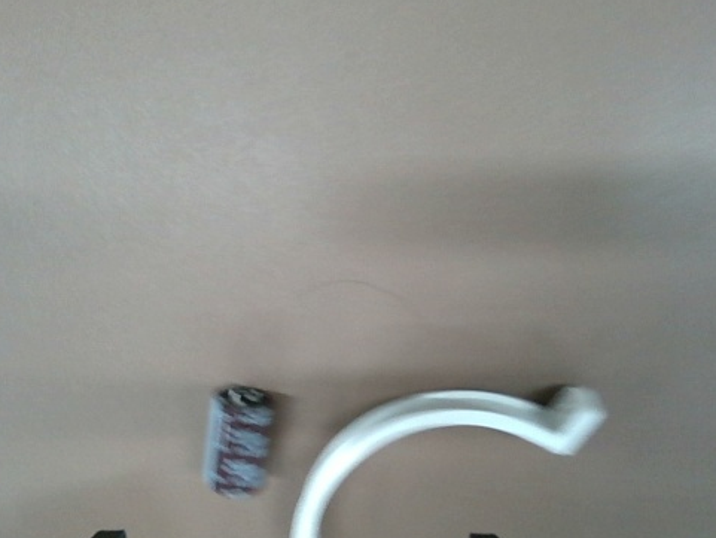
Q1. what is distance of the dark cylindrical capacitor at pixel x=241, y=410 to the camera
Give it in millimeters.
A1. Its depth is about 266 millimeters.

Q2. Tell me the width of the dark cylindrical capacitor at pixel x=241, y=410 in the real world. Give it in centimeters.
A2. 2.9 centimeters

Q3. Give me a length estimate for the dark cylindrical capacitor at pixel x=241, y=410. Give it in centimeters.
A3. 5.2 centimeters.

